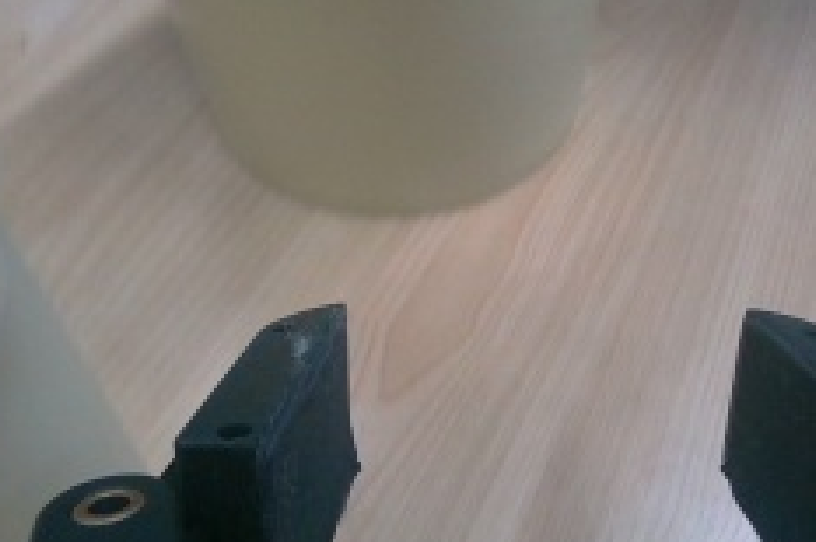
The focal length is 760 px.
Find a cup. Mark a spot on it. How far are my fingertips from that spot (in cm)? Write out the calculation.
Where the fingertips would meet: at (541, 386), depth ~ 11.2 cm
Cup: at (386, 36), depth ~ 20.0 cm
Forward = object depth - fingertip depth = 20.0 - 11.2 = 8.8 cm
Right of the fingertips ~ -3.2 cm
Down from the fingertips ~ -8.7 cm
Distance = sqrt(forward**2 + right**2 + down**2) = sqrt(8.8**2 + (-3.2)**2 + (-8.7)**2) = 12.8 cm
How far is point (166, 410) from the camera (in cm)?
20.6
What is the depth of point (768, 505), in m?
0.093
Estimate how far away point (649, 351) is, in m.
0.217
